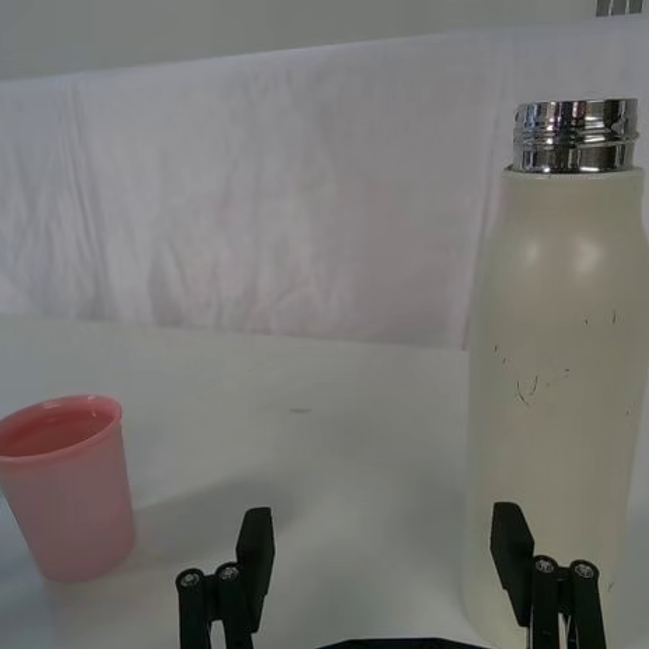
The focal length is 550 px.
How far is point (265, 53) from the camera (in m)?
0.604
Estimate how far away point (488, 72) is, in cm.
53.2
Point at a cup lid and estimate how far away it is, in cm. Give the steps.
Pixel: (578, 137)
Opposite edges: (514, 135), (637, 135)
Size in pixels = 637 - 514 = 123 px
Actual size ≈ 4.1 cm
Depth = focal length × actual size / size in pixels = 550 × 4.1 / 123 = 18.3 cm
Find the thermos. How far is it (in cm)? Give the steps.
Pixel: (557, 365)
Opposite edges: (469, 359), (645, 386)
Size in pixels = √((645 - 469)² + (386 - 359)²) = 178 px
Actual size ≈ 6.8 cm
Depth = focal length × actual size / size in pixels = 550 × 6.8 / 178 = 21.0 cm
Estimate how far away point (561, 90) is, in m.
0.516
